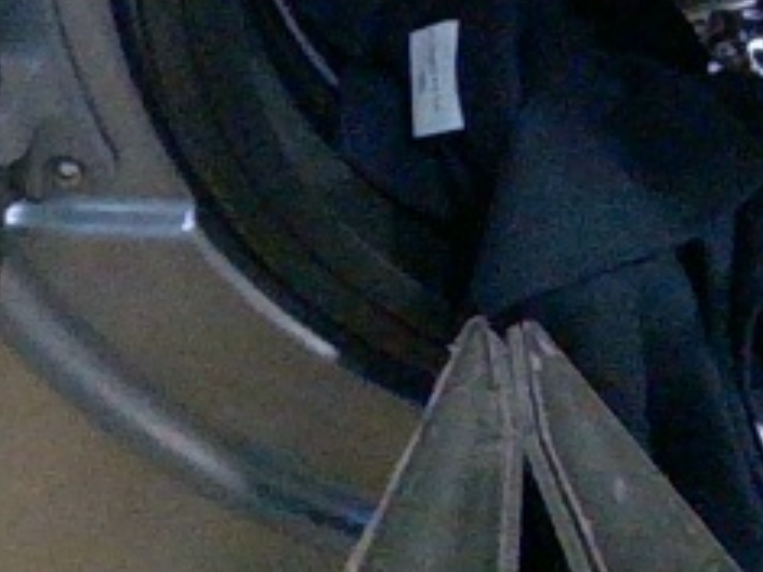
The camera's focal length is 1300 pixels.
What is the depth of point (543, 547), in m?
0.079
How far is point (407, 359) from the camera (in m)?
0.442
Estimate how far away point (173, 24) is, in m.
0.355
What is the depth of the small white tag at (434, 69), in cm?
48.0
